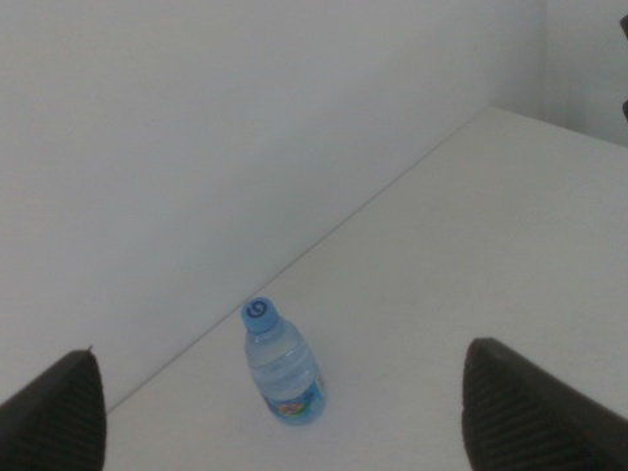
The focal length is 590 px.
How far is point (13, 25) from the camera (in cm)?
46.4
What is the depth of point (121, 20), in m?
0.513
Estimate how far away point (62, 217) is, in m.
0.561
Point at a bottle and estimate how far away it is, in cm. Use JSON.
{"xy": [280, 357], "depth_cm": 54.5}
